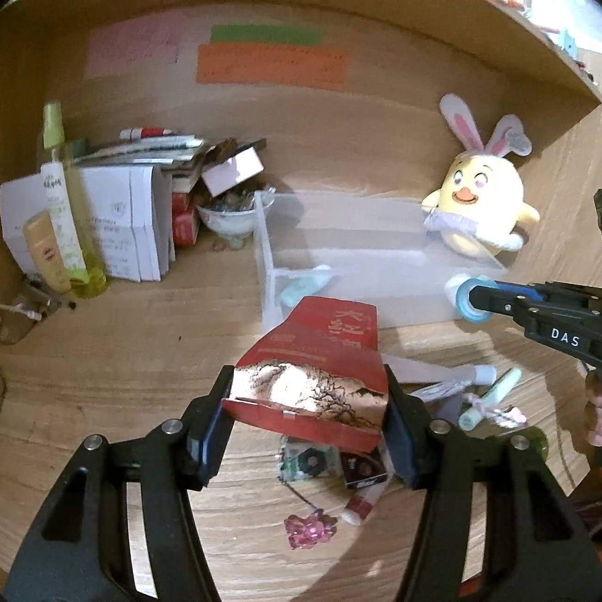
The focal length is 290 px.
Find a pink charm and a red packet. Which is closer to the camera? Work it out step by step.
Pink charm: at (316, 529), depth ≈ 13.1 cm
Red packet: at (313, 381), depth ≈ 8.8 cm
Comparison: 8.8 < 13.1
Closer: red packet
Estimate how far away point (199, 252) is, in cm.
34.5
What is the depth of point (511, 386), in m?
0.21
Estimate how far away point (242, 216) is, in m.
0.33
